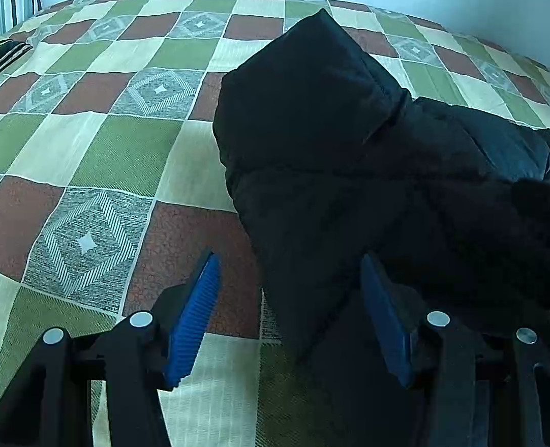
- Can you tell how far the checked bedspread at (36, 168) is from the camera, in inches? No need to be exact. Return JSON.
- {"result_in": 10}
